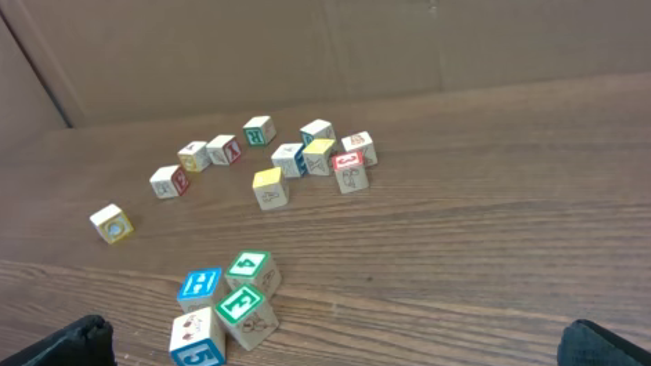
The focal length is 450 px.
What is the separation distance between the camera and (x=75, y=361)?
3.34 inches

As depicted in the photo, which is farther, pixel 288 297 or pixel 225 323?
pixel 288 297

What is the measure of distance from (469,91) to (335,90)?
20.4cm

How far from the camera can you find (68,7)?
82.0 cm

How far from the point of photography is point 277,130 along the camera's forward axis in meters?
0.665

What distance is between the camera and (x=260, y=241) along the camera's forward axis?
440 millimetres

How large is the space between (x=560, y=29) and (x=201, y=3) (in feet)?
1.689

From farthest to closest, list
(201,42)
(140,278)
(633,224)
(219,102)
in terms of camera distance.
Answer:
1. (219,102)
2. (201,42)
3. (140,278)
4. (633,224)

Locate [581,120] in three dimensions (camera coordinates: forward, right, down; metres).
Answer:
(0.455, 0.269, -0.065)

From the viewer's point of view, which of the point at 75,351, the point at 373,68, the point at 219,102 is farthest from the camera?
the point at 219,102

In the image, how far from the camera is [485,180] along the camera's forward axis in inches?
16.46

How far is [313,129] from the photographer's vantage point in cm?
55.5

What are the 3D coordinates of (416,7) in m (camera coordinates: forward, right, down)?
(0.568, 0.118, -0.226)

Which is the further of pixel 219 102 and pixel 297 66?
pixel 219 102

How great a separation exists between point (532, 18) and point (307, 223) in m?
0.364

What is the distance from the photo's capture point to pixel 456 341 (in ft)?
0.935

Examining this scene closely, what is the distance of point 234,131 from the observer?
709 mm

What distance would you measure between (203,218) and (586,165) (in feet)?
1.288

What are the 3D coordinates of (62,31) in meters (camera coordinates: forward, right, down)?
(0.860, -0.494, -0.287)

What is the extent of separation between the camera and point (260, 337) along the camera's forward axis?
1.087 ft

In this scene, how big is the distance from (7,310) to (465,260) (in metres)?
0.450

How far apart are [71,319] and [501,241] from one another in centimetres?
38.7

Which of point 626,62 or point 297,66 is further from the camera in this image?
point 297,66
